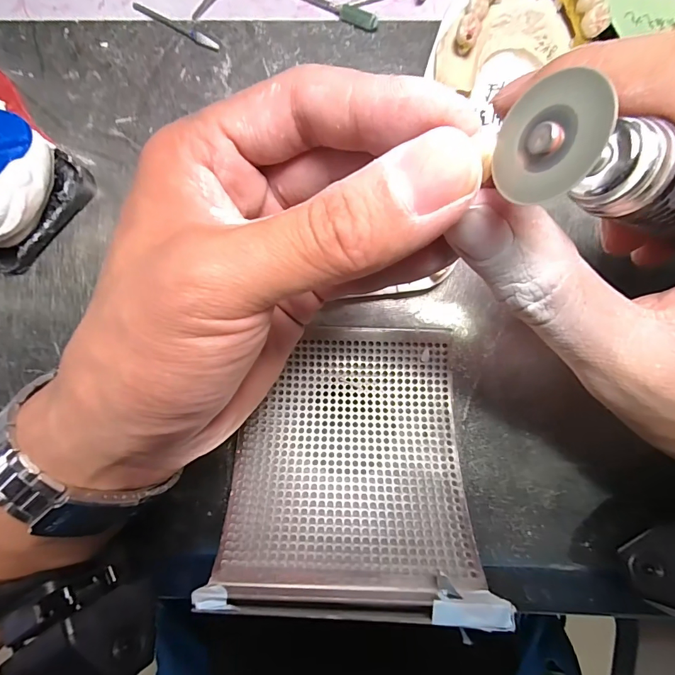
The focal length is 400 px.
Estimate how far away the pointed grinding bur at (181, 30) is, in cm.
19.6
